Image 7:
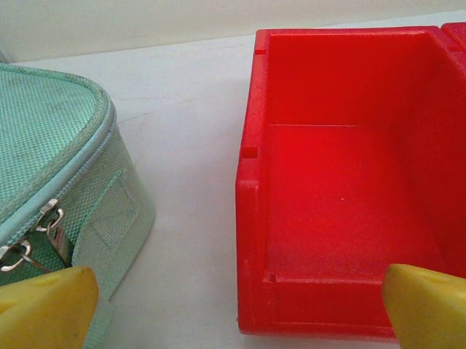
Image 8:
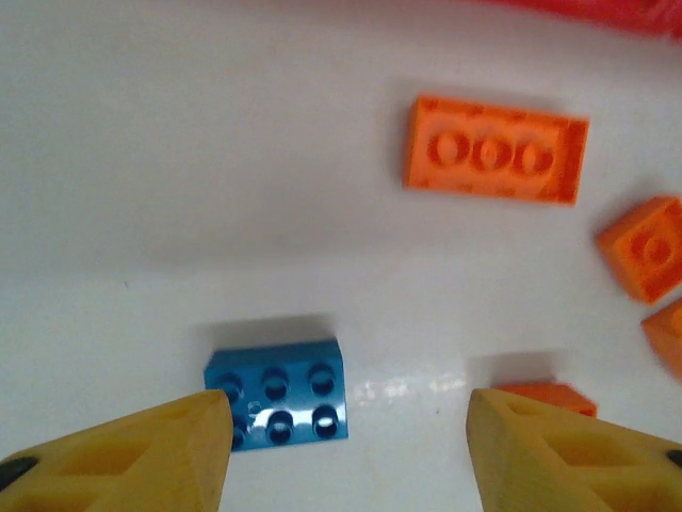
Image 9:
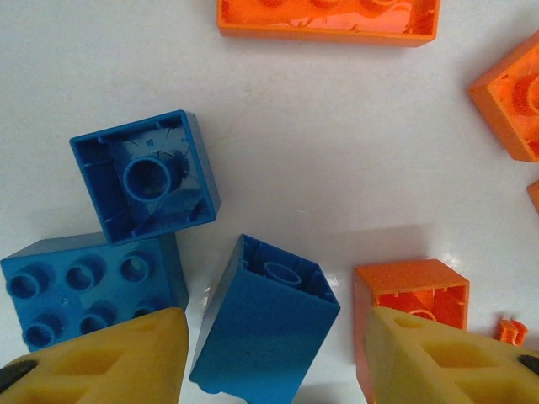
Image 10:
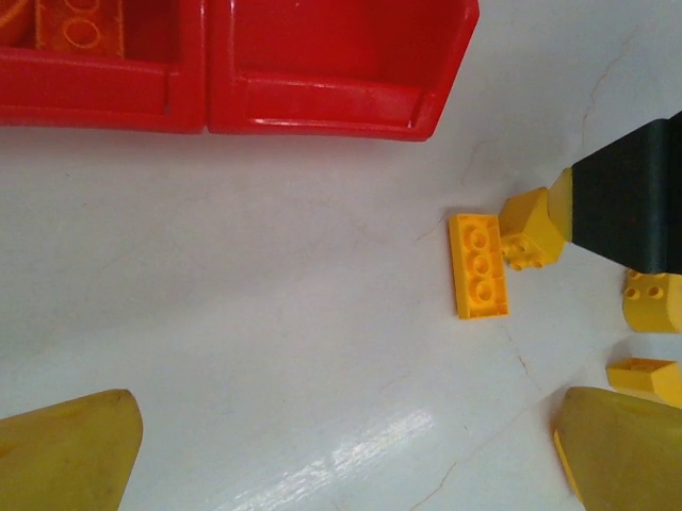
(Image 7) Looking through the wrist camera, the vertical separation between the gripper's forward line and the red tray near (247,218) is 9 millimeters up.
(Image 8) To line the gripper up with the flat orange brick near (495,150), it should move 54 millimeters right and 41 millimeters up.
